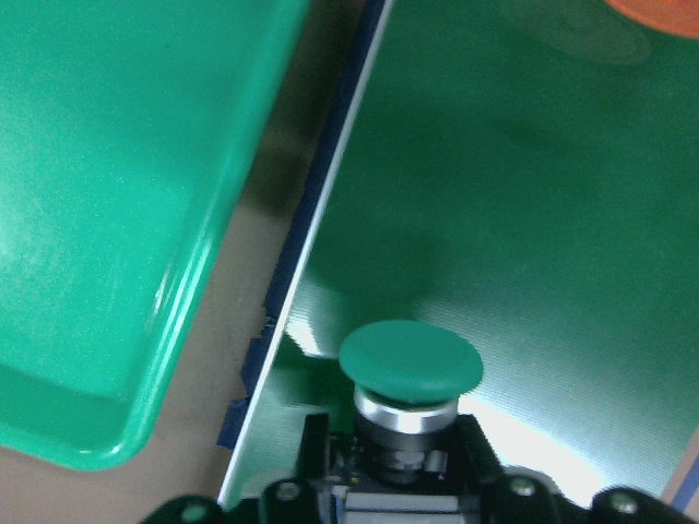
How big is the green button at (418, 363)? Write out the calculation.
Actual size ≈ 4.2 cm
Opposite edges: (342, 344), (480, 379)
Size in the image = √((480 - 342)² + (379 - 344)²) = 142 px
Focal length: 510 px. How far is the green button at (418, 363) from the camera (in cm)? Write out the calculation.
Distance from the camera = focal length · actual size / size in the image = 510 · 4.2 / 142 = 15.1 cm
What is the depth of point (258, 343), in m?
0.23
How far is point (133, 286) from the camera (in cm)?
22.9
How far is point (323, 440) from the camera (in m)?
0.14
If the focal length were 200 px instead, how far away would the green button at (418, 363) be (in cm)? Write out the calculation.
Distance from the camera = focal length · actual size / size in the image = 200 · 4.2 / 142 = 5.9 cm
